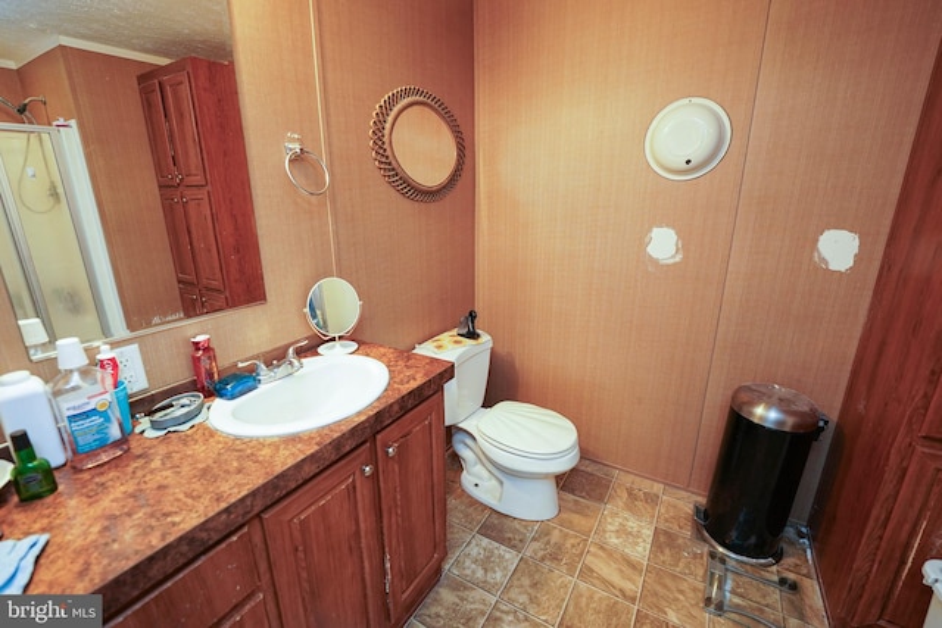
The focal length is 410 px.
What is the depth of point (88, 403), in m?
0.841
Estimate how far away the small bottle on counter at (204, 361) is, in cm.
111.6
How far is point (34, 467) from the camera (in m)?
0.731
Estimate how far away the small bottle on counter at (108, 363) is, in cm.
92.4
